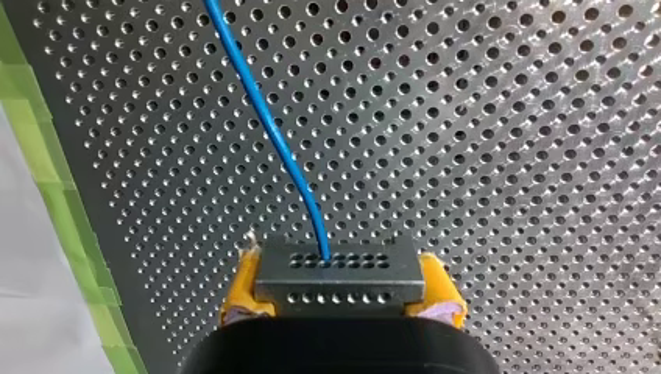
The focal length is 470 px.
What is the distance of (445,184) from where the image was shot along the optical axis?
38.3 cm

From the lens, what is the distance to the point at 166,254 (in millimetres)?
464

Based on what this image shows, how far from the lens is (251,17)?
333 millimetres

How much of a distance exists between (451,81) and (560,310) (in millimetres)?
247

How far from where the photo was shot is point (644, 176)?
35.8 centimetres

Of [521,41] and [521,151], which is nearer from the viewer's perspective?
[521,41]

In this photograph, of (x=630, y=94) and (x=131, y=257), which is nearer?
(x=630, y=94)

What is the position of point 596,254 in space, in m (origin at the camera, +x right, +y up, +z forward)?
(0.224, -0.046, 0.400)

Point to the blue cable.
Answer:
(273, 116)

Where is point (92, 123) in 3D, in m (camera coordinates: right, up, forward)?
(-0.201, 0.064, 0.395)

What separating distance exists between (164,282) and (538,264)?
1.186 ft

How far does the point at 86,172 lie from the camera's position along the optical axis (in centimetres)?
42.3

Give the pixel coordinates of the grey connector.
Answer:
[339,268]

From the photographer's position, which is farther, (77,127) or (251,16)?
(77,127)

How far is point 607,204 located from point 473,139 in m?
0.122

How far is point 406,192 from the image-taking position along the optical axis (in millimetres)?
392

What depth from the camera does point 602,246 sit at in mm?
395

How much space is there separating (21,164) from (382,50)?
0.342 meters

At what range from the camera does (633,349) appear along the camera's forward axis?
0.451 meters
